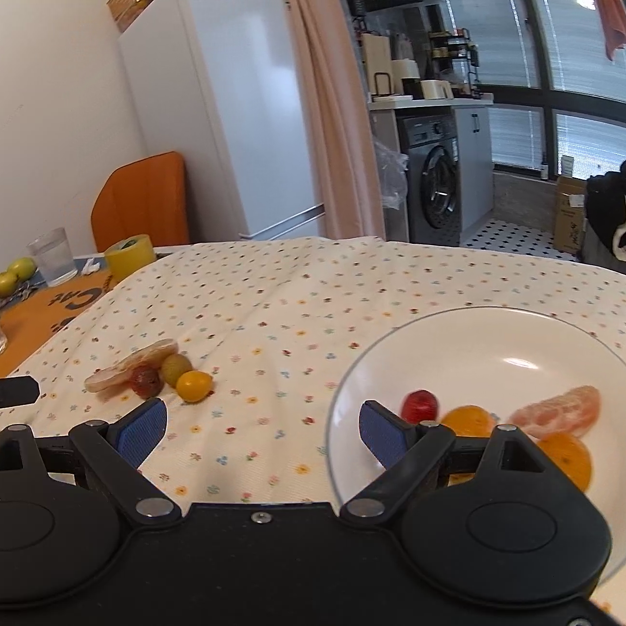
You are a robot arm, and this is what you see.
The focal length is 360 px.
**To reach the yellow fruit located at (193, 385), which way would the white plate located at (498, 359) need to slide across the image, right or left?
(1) left
(2) right**
(1)

**State whether the yellow fruit located at (193, 385) lies to the right or left of the orange located at (554, 449) as seen in the image.
(1) left
(2) right**
(1)

**If the robot picked up the orange located at (554, 449) and set it down at the yellow fruit located at (193, 385), would the object move farther from the camera or closer to the camera?
(1) farther
(2) closer**
(1)

**Does the yellow fruit located at (193, 385) come in narrower than 1 centimetre?
(1) Yes
(2) No**
(2)

**hey, quick one: if someone slid the white plate located at (498, 359) over to the orange located at (554, 449), would it be getting closer to the camera or farther from it?
(1) farther
(2) closer**
(2)

